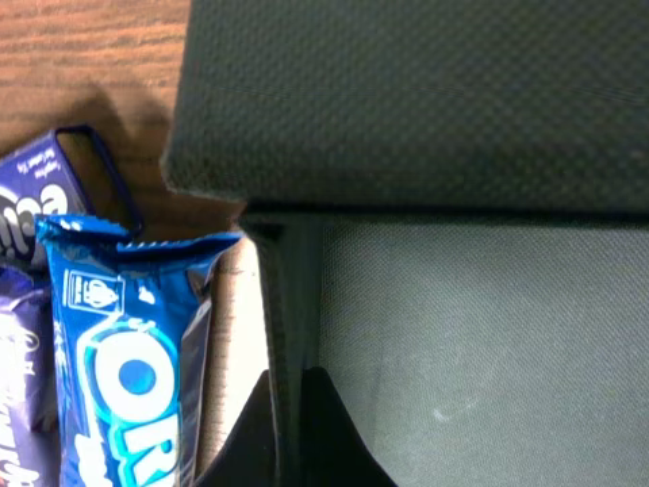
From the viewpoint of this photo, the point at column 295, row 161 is 5.1 centimetres away.
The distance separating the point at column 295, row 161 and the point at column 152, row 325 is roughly 8.3 centimetres.
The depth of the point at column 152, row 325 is 11.5 centimetres.
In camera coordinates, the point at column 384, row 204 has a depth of 5.2 centimetres.
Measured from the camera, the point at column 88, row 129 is 13.6 centimetres away.
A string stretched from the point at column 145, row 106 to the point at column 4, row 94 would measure 5.4 centimetres.
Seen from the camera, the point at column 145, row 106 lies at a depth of 13.4 centimetres.
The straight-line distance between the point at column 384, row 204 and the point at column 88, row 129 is 12.3 centimetres.
